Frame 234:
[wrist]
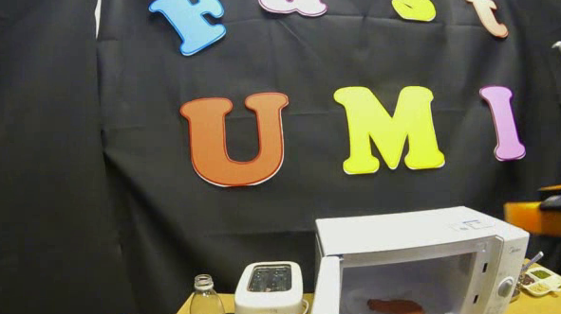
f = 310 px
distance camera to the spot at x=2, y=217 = 43.9 centimetres
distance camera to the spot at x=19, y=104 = 51.2 centimetres
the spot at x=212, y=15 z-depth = 86.1 centimetres
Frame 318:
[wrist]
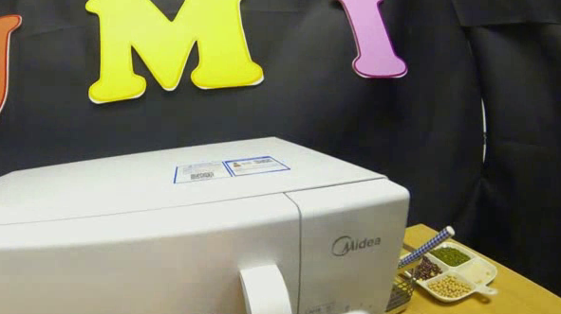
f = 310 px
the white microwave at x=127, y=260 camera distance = 11.4 centimetres
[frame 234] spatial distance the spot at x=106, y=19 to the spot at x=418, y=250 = 109.9 centimetres
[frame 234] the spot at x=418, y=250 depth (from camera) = 42.5 centimetres
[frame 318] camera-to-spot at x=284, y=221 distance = 13.4 centimetres
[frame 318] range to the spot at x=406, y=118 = 68.9 centimetres
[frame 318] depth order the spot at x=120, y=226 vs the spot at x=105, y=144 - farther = the spot at x=105, y=144
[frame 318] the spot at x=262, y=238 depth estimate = 13.2 centimetres
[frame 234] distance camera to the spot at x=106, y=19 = 79.1 centimetres
